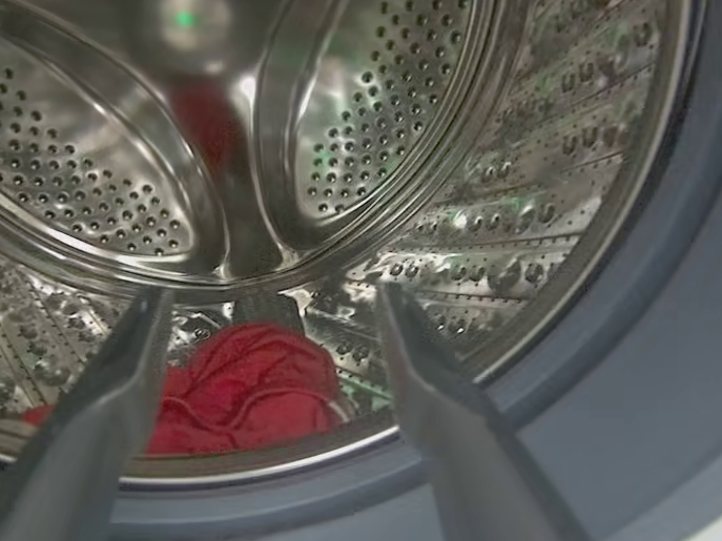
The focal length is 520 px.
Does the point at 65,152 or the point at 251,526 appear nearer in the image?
the point at 251,526

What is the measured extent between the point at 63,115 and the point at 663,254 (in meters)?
0.439

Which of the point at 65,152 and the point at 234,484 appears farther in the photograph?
the point at 65,152

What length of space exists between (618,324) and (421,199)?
0.342 m

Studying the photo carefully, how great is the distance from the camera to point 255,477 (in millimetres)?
230

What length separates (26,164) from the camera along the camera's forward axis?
0.418m

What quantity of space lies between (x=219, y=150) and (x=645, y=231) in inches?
14.75

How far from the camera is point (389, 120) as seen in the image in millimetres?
503

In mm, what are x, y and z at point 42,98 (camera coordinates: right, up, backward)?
(-266, 145, -401)

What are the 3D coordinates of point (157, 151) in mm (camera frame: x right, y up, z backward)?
(-186, 109, -454)

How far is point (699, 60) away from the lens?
157 mm

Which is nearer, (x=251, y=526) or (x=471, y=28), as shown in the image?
(x=251, y=526)

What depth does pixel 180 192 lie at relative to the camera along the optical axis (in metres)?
0.477

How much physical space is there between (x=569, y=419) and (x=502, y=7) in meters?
0.352

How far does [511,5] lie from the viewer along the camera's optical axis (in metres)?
0.423

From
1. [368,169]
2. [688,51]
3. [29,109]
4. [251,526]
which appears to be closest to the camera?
[688,51]

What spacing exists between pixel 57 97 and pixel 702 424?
1.538 ft

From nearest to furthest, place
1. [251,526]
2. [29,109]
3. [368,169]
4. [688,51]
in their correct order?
[688,51] → [251,526] → [29,109] → [368,169]

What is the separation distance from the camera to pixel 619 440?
0.181 metres

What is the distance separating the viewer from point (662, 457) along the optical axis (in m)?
0.168

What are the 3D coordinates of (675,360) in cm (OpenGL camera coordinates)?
(9.6, -2.8, -17.4)

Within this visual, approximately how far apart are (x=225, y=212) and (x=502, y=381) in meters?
0.351

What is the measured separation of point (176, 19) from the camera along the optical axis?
1.319ft
